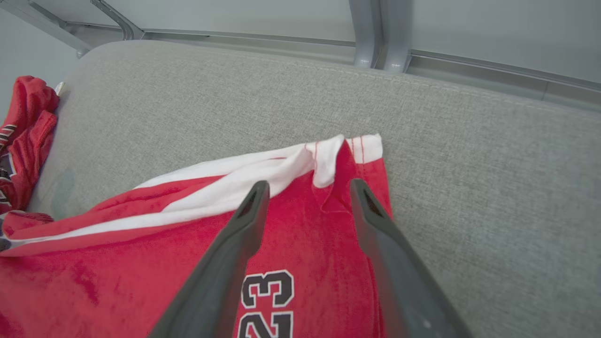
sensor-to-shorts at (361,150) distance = 157 mm.
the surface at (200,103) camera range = 226 mm.
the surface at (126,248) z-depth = 184 mm.
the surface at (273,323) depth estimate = 137 mm.
